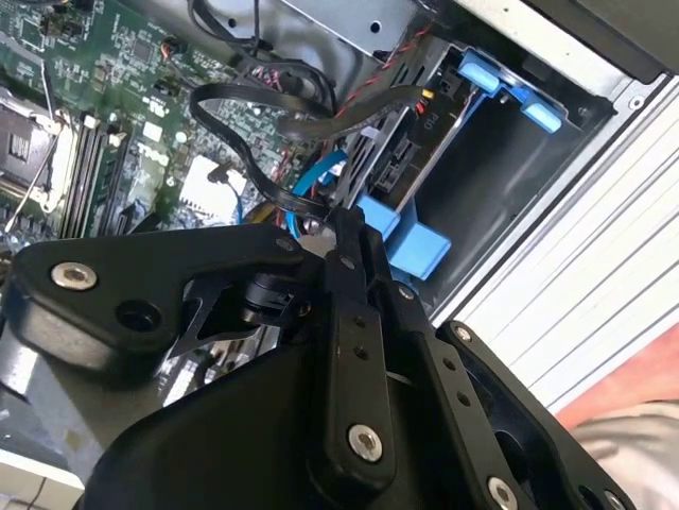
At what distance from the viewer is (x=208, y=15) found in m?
0.294

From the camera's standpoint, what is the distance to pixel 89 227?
35.8 cm

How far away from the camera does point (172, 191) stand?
1.166ft

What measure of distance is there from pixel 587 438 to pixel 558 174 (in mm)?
663

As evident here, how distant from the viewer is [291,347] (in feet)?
0.292

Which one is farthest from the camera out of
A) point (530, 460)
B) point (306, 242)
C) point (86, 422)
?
point (306, 242)

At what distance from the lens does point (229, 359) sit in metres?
0.400

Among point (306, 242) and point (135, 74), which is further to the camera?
point (135, 74)

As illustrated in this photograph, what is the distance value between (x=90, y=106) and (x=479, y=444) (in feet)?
1.191

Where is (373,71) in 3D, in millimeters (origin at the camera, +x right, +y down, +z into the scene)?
(25, -127, 294)

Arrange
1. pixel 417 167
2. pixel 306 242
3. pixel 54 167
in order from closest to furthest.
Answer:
pixel 306 242, pixel 417 167, pixel 54 167

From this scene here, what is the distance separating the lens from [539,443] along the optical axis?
3.54 inches

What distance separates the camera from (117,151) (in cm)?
33.0

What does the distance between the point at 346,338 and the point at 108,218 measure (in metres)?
0.347

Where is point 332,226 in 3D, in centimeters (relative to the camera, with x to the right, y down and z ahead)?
(-0.2, -0.9, 14.6)

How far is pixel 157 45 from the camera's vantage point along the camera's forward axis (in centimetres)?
29.9

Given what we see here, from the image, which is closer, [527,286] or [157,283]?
[157,283]

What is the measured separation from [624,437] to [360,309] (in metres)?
0.802

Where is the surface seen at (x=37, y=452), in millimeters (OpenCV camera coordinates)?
(-229, 152, 317)

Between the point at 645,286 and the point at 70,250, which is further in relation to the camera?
the point at 645,286

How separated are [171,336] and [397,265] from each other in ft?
0.515

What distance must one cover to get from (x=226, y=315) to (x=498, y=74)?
140mm

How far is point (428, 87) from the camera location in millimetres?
174
